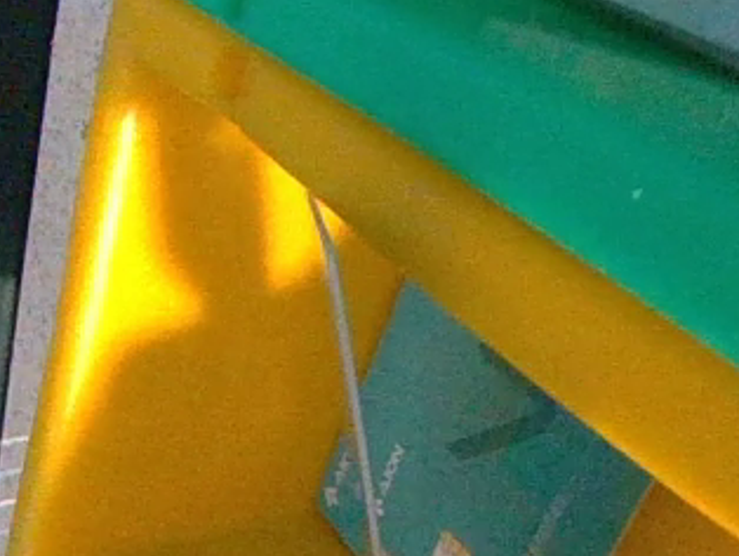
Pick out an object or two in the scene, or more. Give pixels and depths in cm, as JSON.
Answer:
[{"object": "yellow bin", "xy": [165, 453], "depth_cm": 17.1}, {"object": "teal credit card", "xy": [490, 495], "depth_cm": 16.8}, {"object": "green bin", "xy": [613, 194], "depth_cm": 6.8}]

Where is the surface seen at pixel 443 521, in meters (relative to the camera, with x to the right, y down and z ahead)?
(0.014, 0.047, 0.177)

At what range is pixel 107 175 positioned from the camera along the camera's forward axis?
0.137 m

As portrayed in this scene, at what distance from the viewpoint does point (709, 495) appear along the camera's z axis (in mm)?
64

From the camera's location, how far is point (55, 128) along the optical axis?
34.9 centimetres

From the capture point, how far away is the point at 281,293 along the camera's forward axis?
0.168 metres

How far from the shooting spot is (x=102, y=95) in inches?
5.29

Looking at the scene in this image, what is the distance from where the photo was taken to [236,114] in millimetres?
110

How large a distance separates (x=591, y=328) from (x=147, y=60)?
0.260 ft

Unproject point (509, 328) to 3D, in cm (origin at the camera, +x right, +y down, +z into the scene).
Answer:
(1.2, 0.4, 7.8)

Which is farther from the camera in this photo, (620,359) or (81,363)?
(81,363)

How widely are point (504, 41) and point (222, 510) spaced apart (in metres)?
0.127

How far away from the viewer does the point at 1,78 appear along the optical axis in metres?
0.346

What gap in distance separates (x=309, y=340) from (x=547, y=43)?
90mm

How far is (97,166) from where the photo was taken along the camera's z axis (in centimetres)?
13.7

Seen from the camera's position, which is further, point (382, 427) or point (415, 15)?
point (382, 427)
